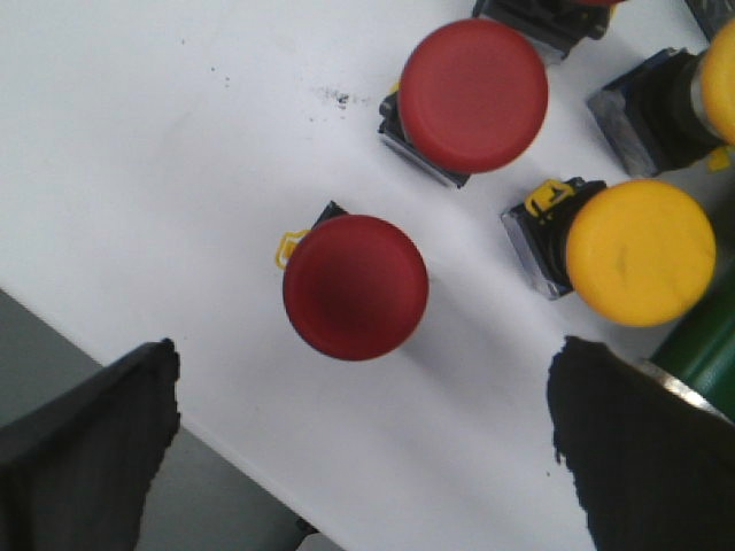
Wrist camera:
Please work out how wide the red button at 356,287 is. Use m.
0.038 meters
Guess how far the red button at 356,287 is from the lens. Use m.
0.147 meters
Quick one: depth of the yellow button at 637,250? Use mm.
147 millimeters
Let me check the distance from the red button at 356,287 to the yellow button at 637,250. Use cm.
7.3 centimeters
